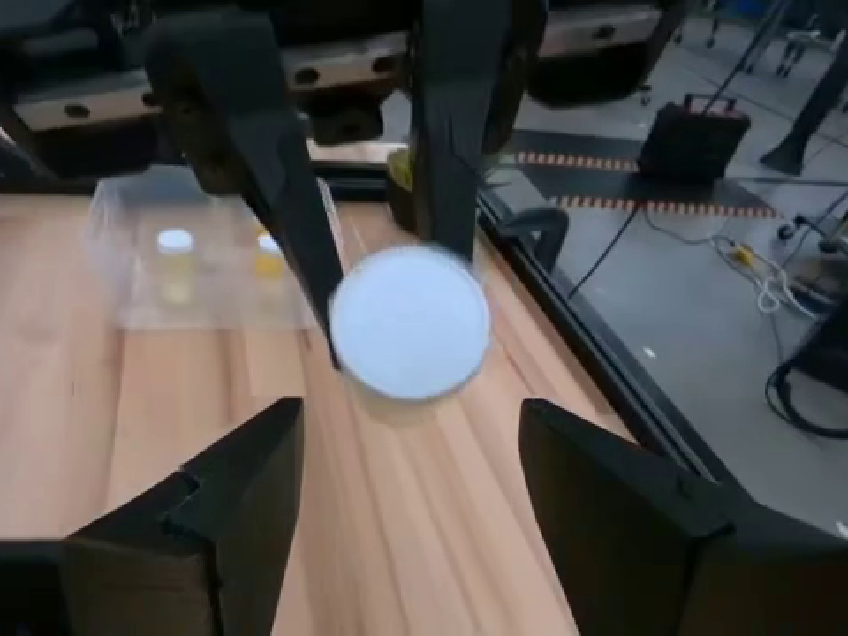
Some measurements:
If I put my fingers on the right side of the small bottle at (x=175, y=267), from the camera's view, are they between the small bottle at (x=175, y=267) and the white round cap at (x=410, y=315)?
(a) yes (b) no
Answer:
(a) yes
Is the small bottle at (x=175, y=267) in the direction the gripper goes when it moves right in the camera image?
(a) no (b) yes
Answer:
(a) no
